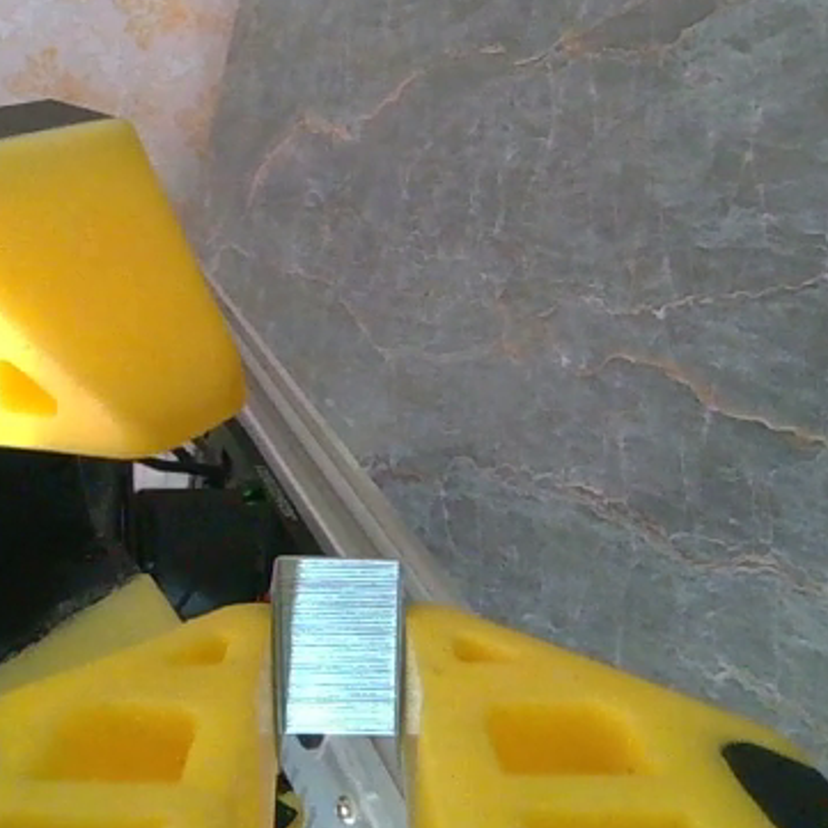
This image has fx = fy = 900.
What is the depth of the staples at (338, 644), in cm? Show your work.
True size ≈ 1.6 cm
Edge pixels: (338, 558), (338, 735)
Size in pixels = 735 - 558 = 177 px
Depth = focal length · true size / size in pixels = 900 · 1.6 / 177 = 8.1 cm
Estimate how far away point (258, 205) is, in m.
0.513
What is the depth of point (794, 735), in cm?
20.2
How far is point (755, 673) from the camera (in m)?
0.212
